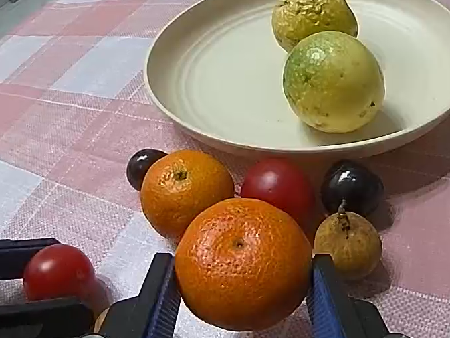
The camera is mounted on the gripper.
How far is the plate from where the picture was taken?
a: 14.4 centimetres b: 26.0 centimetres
b

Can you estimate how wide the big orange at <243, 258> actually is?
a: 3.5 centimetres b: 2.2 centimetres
a

